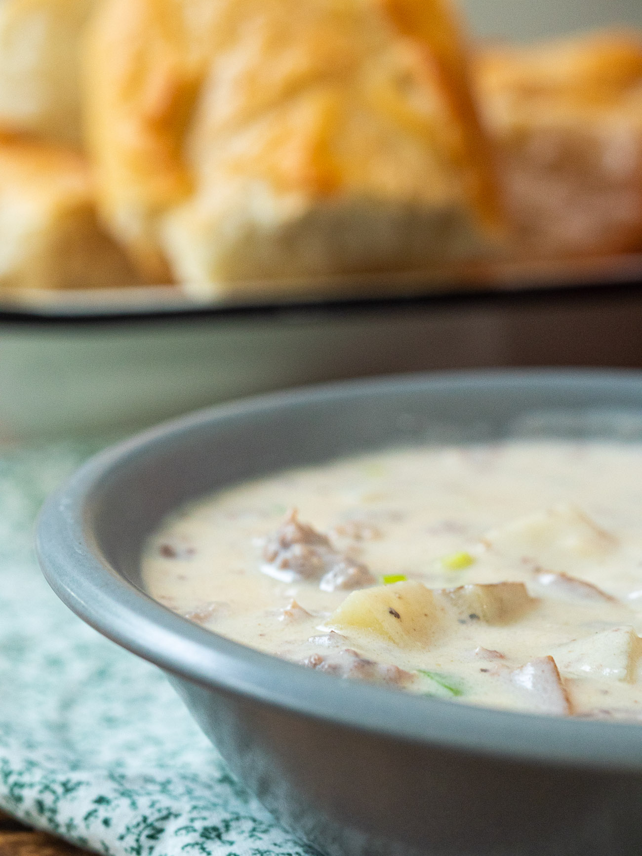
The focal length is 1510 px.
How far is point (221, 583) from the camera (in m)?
0.254
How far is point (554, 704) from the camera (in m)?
0.208
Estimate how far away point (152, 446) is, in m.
0.286
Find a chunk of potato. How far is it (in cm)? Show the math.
Location: (552, 538)
Opposite edges: (482, 538), (614, 538)
Size in the image = 614 − 482 = 132 px
Actual size ≈ 2.4 cm
Distance from the camera = focal length × actual size / size in the image = 1510 × 2.4 / 132 = 27.5 cm
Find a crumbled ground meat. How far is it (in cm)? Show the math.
Location: (311, 558)
Opposite edges: (267, 539), (372, 584)
Size in the image = √((372 − 267)² + (584 − 539)²) = 114 px
Actual size ≈ 1.9 cm
Distance from the camera = focal length × actual size / size in the image = 1510 × 1.9 / 114 = 25.2 cm
